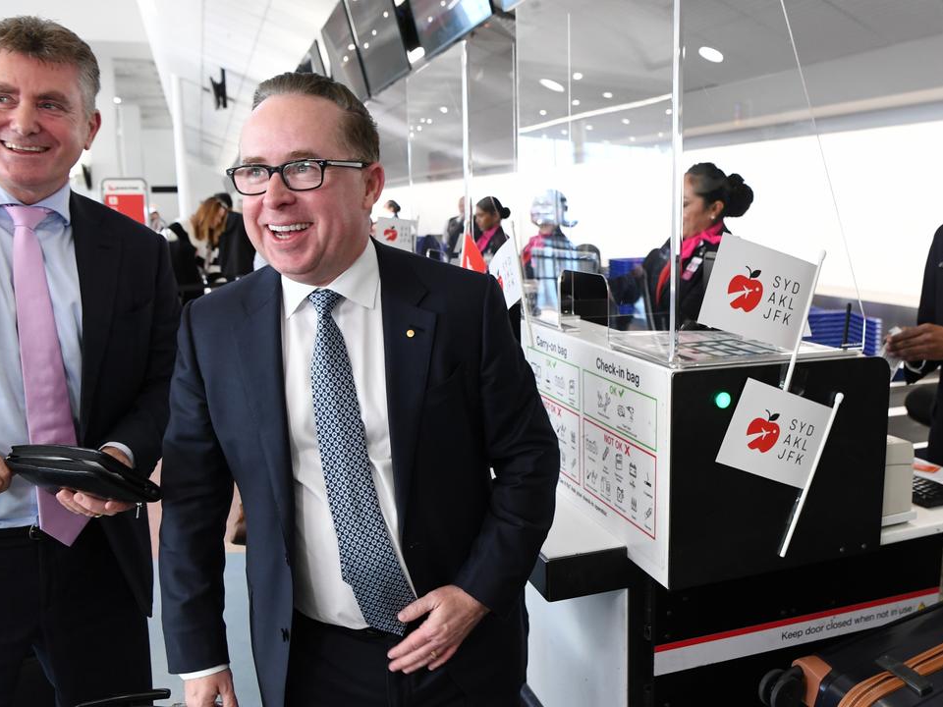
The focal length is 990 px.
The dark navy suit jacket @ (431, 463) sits 111.3 cm from the camera.
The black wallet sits 111.6 cm from the camera.
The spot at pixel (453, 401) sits 111.7 cm from the camera.
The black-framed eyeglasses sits 105.7 cm from the camera.
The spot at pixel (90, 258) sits 136.0 cm from the camera.
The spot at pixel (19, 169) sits 127.8 cm from the camera.
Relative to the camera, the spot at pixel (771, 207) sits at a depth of 134.7 cm.
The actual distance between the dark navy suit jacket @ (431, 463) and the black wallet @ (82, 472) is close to 39.6 cm.
